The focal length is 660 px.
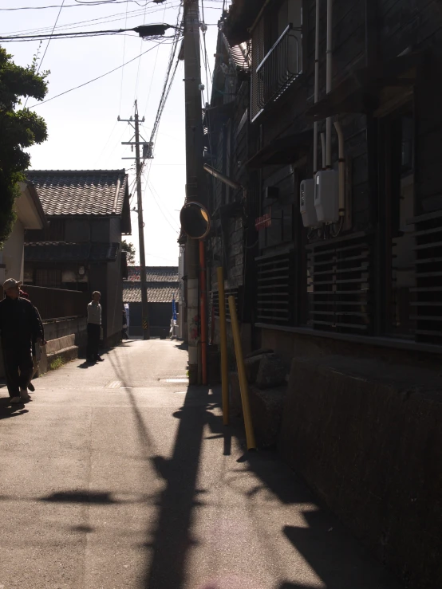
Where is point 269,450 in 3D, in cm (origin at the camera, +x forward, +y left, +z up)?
(654, -48, -154)

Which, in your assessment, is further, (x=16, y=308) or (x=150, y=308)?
(x=150, y=308)

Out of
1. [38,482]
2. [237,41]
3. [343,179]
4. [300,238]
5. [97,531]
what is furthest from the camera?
[237,41]

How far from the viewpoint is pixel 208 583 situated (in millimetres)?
3465

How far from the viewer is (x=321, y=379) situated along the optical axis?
5246mm

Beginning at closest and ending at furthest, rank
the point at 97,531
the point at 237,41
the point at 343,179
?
the point at 97,531
the point at 343,179
the point at 237,41

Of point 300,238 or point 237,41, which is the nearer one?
point 300,238

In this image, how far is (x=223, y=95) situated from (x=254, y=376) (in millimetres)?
12860

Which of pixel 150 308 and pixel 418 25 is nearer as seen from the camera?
pixel 418 25

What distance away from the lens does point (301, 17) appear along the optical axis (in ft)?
29.7

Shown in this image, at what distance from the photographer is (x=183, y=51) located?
515 inches

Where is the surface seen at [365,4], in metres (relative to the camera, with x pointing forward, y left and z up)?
(6.42, -1.40, 2.81)

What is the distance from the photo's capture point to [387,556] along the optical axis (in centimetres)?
358

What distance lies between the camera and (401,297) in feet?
19.9

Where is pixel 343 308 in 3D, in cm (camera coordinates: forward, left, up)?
(695, -128, -14)

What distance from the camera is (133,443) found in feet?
22.7

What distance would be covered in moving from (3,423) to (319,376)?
4.16 metres

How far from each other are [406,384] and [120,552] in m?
1.97

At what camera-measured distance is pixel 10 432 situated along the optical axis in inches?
283

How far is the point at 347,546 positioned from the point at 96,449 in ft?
10.7

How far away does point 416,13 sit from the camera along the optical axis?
5.50 meters

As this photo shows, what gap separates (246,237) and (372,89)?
6.65 m

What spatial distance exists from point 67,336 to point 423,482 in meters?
15.6
